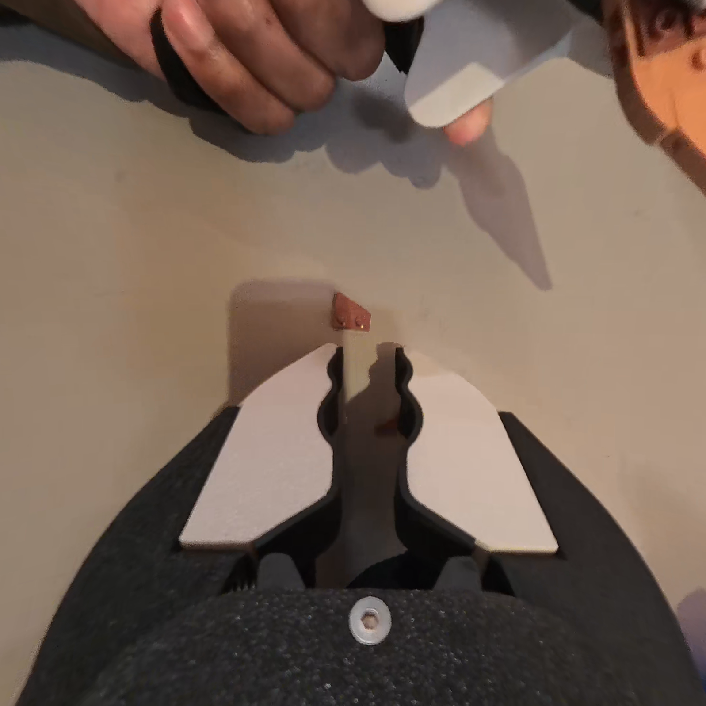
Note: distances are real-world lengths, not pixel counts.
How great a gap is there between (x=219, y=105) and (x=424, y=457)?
147mm

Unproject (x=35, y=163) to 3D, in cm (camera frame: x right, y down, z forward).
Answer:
(-13.6, -8.0, 16.5)

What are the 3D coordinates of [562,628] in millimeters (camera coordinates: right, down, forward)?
(29, 39, 46)

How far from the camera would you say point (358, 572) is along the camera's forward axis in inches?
5.60

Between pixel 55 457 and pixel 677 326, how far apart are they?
0.279 metres

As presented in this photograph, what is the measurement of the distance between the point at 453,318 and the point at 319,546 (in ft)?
0.382

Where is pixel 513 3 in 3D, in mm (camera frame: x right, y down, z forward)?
(47, -100, 107)

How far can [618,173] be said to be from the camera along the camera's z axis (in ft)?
0.566

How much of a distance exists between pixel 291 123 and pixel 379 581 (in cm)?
18.4

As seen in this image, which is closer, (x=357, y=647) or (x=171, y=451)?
(x=357, y=647)

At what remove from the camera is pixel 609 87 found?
0.179 m

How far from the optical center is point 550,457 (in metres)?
0.078

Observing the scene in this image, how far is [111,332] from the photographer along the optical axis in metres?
0.155

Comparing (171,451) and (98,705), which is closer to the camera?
(98,705)

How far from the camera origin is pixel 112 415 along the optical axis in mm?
150

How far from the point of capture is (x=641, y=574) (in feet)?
0.182

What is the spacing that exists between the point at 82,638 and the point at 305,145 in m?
0.182

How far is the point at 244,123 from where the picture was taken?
137 millimetres

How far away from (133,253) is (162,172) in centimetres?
3.8

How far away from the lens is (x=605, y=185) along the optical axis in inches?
6.75
